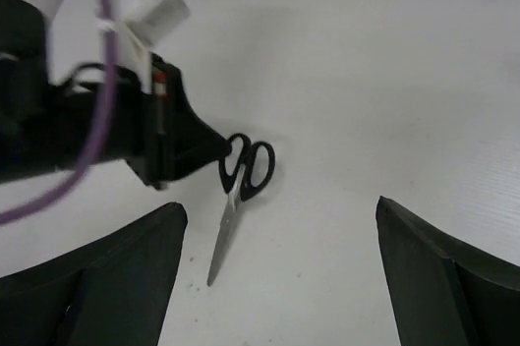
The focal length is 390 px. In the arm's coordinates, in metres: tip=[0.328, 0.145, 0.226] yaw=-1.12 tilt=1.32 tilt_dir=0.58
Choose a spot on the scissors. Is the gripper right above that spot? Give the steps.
Scissors: at (238, 185)
Spot straight below the gripper: (401, 271)
Offset right in the image ≈ -0.155 m
Offset up in the image ≈ 0.096 m
Image right, in the arm's axes = (cos(yaw), sin(yaw)) = (cos(-1.12), sin(-1.12)) = (0.436, -0.900)
Image up, in the arm's axes = (-sin(yaw), cos(yaw)) = (0.900, 0.436)
Move = offset right × image right + offset up × image up = -0.155 × (0.436, -0.900) + 0.096 × (0.900, 0.436) = (0.019, 0.181) m
New position = tip + move = (0.328, 0.145) + (0.019, 0.181) = (0.347, 0.326) m
Length of the move = √(0.019² + 0.181²) = 0.182 m
Lined up (within 0.02 m)? 0.182 ≥ 0.02, so no
